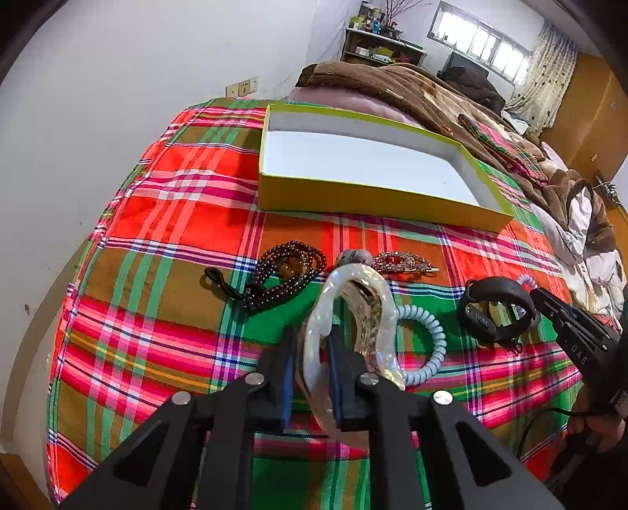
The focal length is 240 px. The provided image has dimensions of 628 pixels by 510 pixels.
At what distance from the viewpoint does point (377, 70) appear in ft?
1.552

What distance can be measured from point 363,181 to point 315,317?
0.530ft

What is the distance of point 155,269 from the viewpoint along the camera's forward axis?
0.455ft

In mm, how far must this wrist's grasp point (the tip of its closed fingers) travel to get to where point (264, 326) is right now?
27

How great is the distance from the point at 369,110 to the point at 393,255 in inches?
16.04

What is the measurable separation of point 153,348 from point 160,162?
0.185 metres

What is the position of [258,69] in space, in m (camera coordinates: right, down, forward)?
(-0.274, -1.072, 0.938)

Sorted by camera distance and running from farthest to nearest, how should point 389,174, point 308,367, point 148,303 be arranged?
point 389,174 → point 148,303 → point 308,367

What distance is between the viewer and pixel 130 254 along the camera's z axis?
0.459ft

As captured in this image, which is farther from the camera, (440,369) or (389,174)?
(389,174)

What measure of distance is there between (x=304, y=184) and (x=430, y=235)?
4.76 inches

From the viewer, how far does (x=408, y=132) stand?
0.887ft

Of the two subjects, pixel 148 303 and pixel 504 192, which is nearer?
pixel 148 303

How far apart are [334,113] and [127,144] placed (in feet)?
2.571

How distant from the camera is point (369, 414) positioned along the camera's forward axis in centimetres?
6.5

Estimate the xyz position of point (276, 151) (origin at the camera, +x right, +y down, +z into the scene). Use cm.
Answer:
(-3.5, -12.3, 22.7)

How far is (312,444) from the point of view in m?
0.104

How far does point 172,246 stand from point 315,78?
50.6 cm

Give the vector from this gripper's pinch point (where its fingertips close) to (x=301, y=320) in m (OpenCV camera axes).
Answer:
(-0.005, -0.005, 0.012)

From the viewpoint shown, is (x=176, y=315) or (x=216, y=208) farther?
(x=216, y=208)

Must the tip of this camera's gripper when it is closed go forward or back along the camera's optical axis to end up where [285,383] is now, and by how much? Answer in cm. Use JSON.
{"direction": "back", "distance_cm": 5.3}

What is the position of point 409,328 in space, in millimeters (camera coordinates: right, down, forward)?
(67, 39, 150)

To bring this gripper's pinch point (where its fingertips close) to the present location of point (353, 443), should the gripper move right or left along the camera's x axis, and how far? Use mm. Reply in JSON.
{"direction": "right", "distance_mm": 20}

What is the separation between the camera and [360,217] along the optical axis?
0.194 m

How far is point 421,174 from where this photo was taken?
24.9cm

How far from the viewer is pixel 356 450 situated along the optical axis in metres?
0.103

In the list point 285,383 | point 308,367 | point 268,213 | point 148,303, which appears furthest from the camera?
point 268,213
